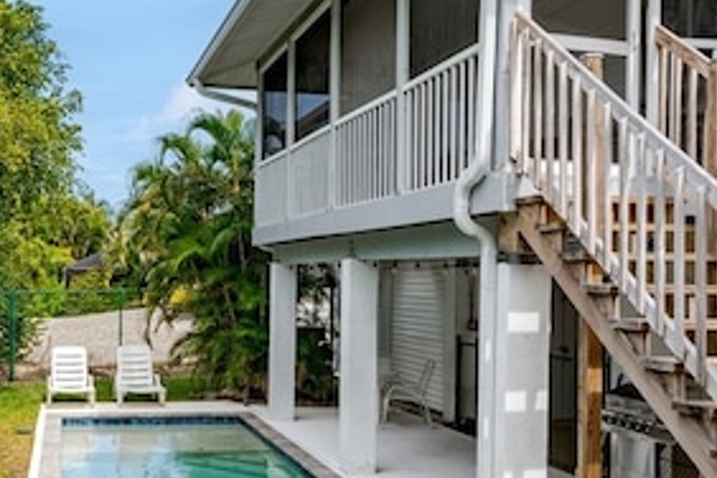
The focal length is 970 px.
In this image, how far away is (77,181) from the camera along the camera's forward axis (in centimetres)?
1738

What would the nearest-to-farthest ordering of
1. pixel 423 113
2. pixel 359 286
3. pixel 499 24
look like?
pixel 499 24 → pixel 423 113 → pixel 359 286

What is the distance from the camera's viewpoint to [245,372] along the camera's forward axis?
50.5ft

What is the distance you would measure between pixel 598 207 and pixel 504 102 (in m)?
1.22

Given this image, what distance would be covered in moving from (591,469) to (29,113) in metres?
11.7

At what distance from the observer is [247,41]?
13.8 metres

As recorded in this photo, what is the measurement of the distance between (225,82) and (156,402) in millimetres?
5576

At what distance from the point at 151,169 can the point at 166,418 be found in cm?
451

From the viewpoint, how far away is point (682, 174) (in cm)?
497

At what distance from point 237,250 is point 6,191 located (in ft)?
12.9

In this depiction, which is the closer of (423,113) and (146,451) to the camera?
(423,113)

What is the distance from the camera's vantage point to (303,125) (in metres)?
13.4

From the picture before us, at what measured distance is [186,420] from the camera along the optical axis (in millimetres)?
13941

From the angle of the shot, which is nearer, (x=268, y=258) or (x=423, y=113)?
(x=423, y=113)

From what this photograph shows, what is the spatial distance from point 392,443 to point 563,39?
6.57 m

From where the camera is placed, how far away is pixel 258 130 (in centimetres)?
1520

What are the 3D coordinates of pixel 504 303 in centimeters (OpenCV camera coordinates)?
(94, 43, 675)

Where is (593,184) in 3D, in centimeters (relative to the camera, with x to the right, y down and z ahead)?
(126, -31, 568)

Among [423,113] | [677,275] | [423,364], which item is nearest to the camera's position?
[677,275]

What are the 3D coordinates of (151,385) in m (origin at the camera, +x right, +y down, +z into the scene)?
(-3.23, 2.29, 14.85)

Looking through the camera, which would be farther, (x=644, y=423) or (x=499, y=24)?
(x=644, y=423)

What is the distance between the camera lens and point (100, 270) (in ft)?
111

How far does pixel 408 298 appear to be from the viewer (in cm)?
1625
